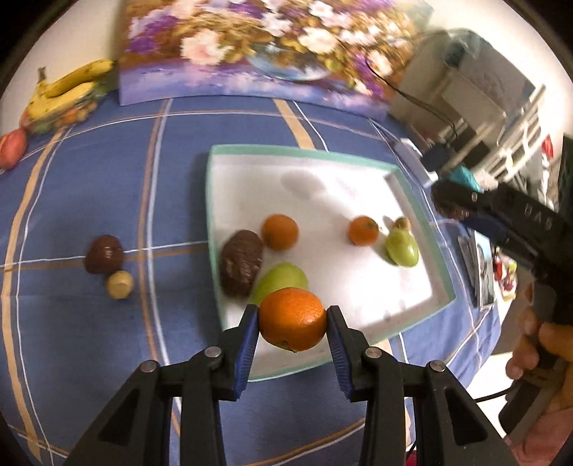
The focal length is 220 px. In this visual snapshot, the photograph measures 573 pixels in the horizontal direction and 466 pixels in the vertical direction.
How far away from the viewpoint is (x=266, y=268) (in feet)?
0.667

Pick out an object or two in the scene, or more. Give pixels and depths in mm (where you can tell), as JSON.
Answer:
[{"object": "peach", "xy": [13, 146]}, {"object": "dark brown avocado", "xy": [240, 267], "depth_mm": 170}, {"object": "dark fruit", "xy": [105, 254], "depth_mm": 134}]

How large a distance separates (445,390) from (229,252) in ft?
0.539

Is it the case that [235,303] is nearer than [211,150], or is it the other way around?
[235,303]

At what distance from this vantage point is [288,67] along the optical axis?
0.298 m

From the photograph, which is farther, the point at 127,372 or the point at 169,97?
the point at 169,97

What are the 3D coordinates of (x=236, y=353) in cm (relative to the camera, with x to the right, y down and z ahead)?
(-2.0, 3.9, 7.6)

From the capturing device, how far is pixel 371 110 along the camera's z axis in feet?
1.388

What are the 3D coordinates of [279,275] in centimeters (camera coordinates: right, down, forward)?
(-0.8, 1.8, 16.9)

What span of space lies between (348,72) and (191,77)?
30.6 centimetres

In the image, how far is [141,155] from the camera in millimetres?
208

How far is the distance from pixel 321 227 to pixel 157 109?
1.044 ft

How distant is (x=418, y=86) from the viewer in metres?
0.425

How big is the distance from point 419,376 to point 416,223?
29.2 cm

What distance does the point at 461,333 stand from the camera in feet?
0.840

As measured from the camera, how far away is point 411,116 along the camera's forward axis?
531 millimetres

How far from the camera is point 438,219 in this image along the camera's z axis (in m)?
0.351

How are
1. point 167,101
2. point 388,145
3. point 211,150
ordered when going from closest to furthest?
1. point 211,150
2. point 167,101
3. point 388,145
